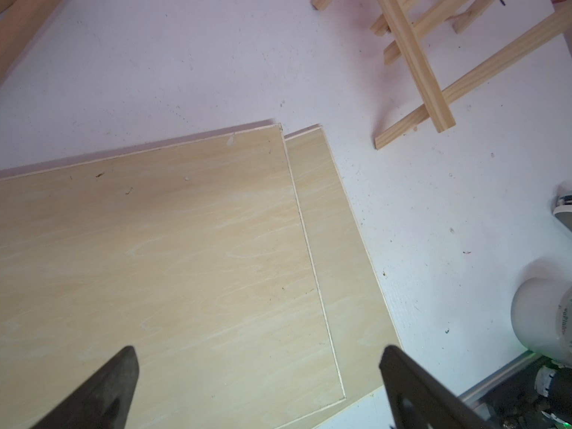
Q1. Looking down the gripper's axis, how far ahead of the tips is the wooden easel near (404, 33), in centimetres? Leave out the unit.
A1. 23.0

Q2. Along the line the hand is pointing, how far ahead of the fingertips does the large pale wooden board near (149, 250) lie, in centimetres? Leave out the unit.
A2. 15.9

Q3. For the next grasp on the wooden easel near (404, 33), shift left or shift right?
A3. right

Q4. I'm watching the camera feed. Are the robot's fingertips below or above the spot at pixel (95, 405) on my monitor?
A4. above

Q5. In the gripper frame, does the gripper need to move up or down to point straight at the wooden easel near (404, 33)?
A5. up

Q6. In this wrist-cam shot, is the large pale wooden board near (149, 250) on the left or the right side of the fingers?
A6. left

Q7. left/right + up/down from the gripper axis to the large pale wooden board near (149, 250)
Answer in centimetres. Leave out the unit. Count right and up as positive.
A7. [-11.5, -5.8]

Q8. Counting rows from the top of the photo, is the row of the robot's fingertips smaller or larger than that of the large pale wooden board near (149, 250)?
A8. larger

